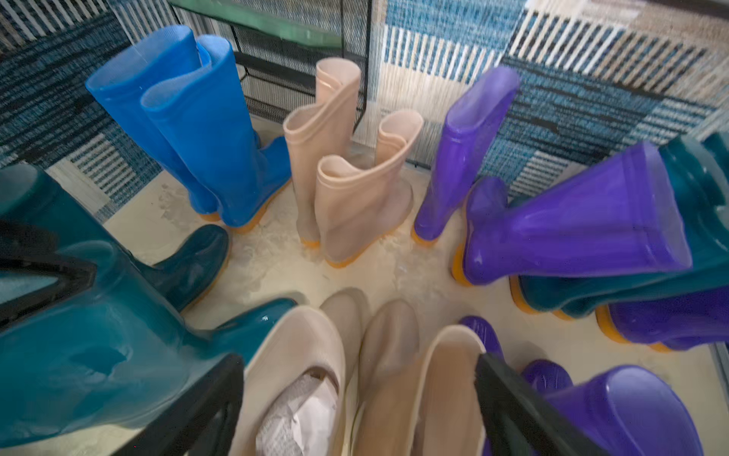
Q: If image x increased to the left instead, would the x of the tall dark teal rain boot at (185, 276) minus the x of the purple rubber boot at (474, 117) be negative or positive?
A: Positive.
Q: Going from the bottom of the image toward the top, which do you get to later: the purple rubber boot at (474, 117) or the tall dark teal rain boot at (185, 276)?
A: The purple rubber boot.
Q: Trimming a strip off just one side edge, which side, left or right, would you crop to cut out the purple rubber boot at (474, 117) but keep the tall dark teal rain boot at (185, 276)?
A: Right.
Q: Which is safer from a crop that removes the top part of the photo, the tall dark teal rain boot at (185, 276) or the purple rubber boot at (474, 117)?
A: The tall dark teal rain boot.
